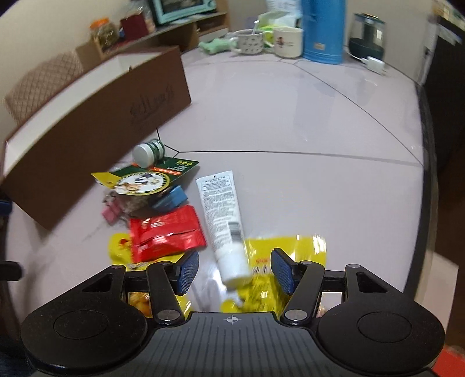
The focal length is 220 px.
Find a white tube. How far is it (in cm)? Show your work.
Location: (222, 214)
Edges: (209, 235), (242, 228)
Apparent size = sqrt((242 - 209)^2 + (235 - 228)^2) = 34 px
Real size: about 3.2 cm
Distance from the camera = focal length * real size / apparent size = 220 * 3.2 / 34 = 20.7 cm
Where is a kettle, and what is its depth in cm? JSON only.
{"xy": [367, 38], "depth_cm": 41.2}
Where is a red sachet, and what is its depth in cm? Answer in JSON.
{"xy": [165, 235], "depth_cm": 20.7}
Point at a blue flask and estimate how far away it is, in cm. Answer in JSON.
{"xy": [323, 31], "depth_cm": 38.6}
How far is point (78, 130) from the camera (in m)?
0.22
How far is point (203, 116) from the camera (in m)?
0.34
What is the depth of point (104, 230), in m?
0.24
